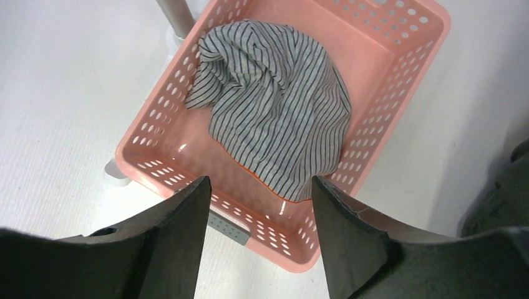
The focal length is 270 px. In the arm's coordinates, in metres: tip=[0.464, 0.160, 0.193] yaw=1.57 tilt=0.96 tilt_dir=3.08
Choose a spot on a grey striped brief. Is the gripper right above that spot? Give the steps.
Grey striped brief: at (269, 84)
Going straight down, the gripper lands at: (251, 174)
Offset right in the picture ≈ 0.016 m
Offset up in the picture ≈ 0.087 m
Picture right, in the arm's axes = (cos(yaw), sin(yaw)) = (cos(1.57), sin(1.57)) = (0.001, 1.000)
Picture up, in the arm's axes = (-sin(yaw), cos(yaw)) = (-1.000, 0.001)
Move = offset right × picture right + offset up × picture up = 0.016 × (0.001, 1.000) + 0.087 × (-1.000, 0.001) = (-0.087, 0.016) m
New position = tip + move = (0.464, 0.160) + (-0.087, 0.016) = (0.377, 0.176) m
Length of the move = √((-0.087)² + 0.016²) = 0.088 m
Lined up (within 0.02 m)? 0.088 ≥ 0.02, so no
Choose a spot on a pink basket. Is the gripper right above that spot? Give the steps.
Pink basket: at (380, 35)
Going straight down, the gripper lands at: (251, 174)
Offset right in the picture ≈ 0.158 m
Offset up in the picture ≈ 0.168 m
Picture right, in the arm's axes = (cos(yaw), sin(yaw)) = (cos(1.57), sin(1.57)) = (0.001, 1.000)
Picture up, in the arm's axes = (-sin(yaw), cos(yaw)) = (-1.000, 0.001)
Move = offset right × picture right + offset up × picture up = 0.158 × (0.001, 1.000) + 0.168 × (-1.000, 0.001) = (-0.168, 0.158) m
New position = tip + move = (0.464, 0.160) + (-0.168, 0.158) = (0.296, 0.318) m
Length of the move = √((-0.168)² + 0.158²) = 0.231 m
Lined up (within 0.02 m)? 0.231 ≥ 0.02, so no
